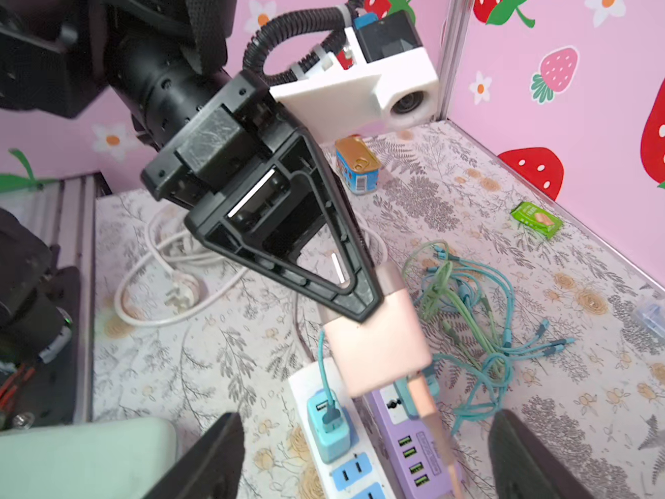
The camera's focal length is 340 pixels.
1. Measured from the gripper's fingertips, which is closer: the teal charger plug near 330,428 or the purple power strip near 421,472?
teal charger plug
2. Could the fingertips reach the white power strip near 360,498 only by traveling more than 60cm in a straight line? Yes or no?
no
